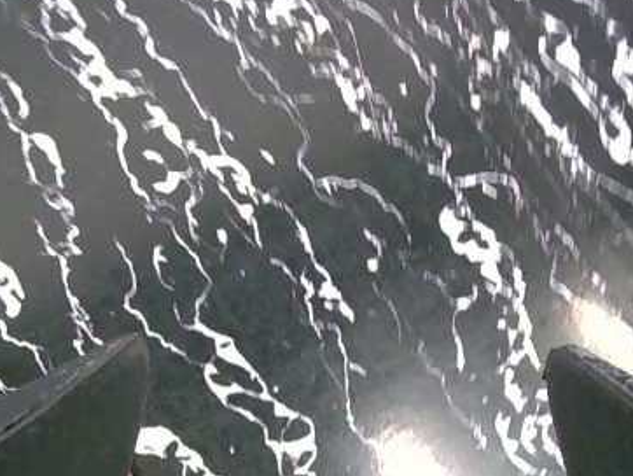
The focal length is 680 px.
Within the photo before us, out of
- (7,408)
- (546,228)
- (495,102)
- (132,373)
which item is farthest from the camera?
(495,102)

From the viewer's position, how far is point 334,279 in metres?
0.400

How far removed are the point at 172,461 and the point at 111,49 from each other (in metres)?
0.264

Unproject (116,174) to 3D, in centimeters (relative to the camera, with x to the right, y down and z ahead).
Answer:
(-12.0, -3.8, 42.1)

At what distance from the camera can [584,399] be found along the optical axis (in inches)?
4.78

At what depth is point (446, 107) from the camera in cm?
44.8

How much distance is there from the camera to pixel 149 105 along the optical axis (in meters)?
0.441

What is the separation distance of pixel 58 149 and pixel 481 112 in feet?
0.880

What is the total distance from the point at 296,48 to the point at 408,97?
82 millimetres

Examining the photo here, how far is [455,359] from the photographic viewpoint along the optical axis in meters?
0.384

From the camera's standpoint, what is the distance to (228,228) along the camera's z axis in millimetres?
410

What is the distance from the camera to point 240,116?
0.440 m

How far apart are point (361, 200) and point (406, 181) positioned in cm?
3.2

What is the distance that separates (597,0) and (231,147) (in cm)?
28.8

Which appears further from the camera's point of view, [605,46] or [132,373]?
[605,46]

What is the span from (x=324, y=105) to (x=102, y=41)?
0.152 meters

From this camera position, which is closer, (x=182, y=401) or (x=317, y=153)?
(x=182, y=401)

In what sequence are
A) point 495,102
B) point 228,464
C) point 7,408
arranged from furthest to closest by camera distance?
point 495,102
point 228,464
point 7,408

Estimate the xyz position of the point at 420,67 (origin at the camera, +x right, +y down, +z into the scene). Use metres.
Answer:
(0.070, -0.114, 0.459)

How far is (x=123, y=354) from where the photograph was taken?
0.131 metres

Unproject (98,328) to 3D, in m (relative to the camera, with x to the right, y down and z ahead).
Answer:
(-0.120, 0.050, 0.385)

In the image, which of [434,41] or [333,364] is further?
[434,41]

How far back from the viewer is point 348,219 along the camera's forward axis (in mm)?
415
